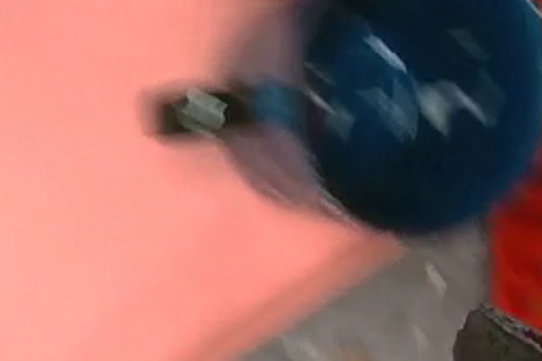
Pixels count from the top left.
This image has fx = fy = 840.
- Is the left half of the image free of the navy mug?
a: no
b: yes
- b
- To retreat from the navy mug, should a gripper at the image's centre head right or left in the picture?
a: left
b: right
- a
